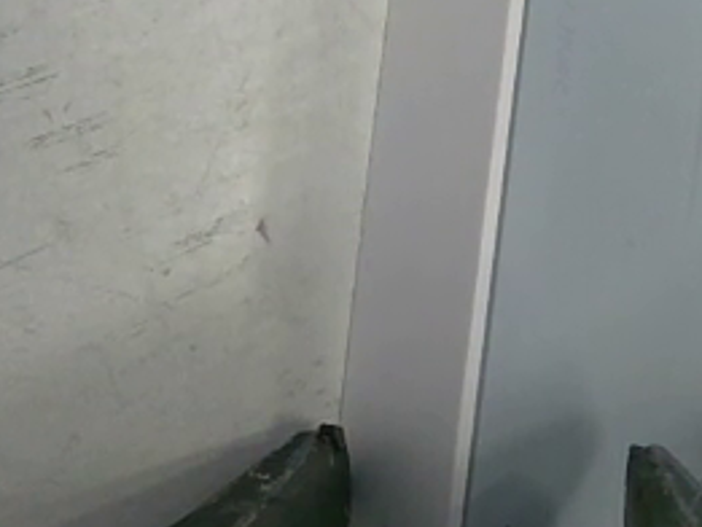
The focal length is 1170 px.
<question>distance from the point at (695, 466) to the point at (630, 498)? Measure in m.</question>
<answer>~0.041 meters</answer>
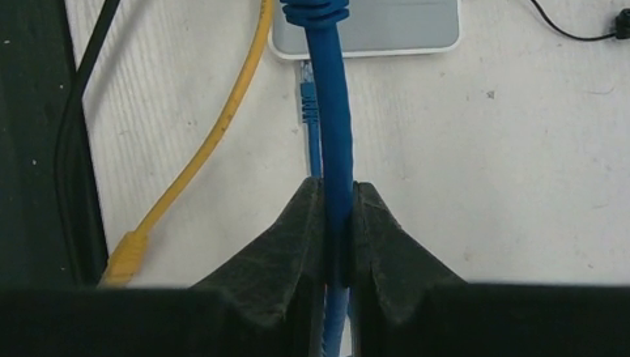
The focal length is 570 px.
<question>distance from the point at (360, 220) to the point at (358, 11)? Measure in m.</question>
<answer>~0.197 meters</answer>
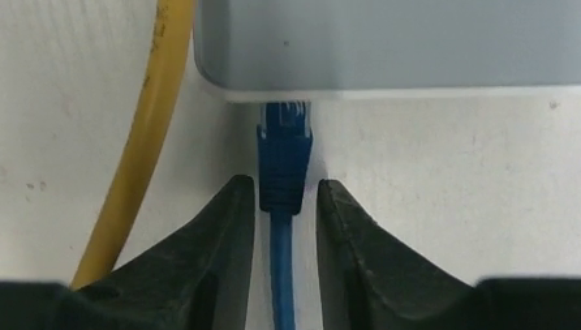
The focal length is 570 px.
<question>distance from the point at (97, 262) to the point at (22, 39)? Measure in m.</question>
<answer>~0.064 meters</answer>
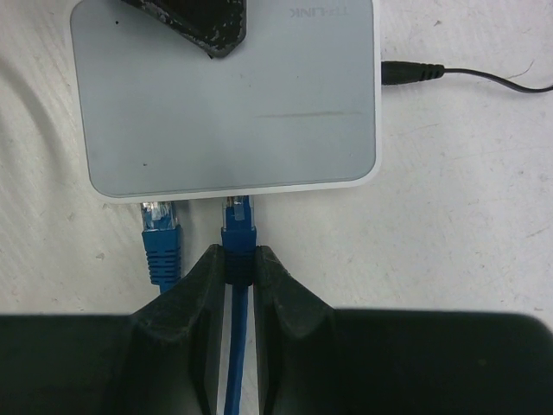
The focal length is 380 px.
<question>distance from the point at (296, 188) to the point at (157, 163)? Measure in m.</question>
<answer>~0.049 meters</answer>
